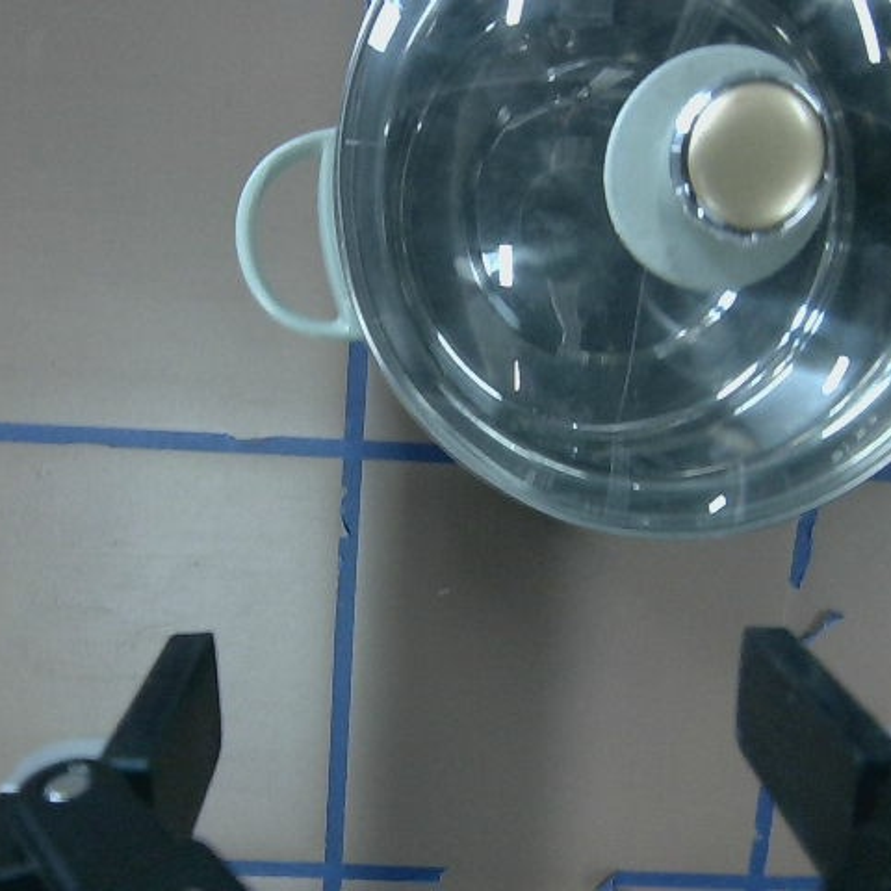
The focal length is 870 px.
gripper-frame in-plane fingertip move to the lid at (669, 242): 6.2 cm to the right and 7.6 cm up
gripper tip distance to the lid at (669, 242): 15.6 cm
